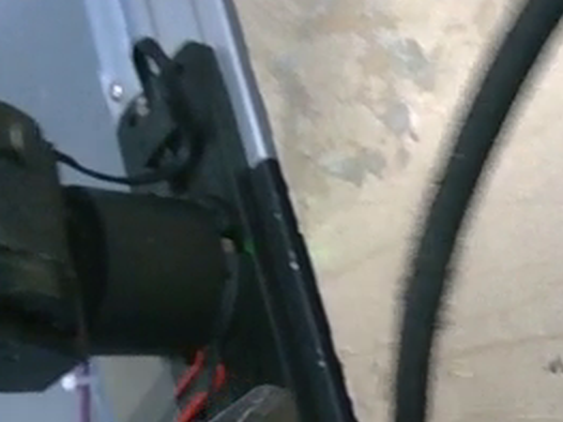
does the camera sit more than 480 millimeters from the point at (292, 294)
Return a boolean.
false
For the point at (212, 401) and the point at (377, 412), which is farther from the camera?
the point at (212, 401)
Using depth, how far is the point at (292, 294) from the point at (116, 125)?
about 151 millimeters
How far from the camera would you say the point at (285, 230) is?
about 372 millimeters
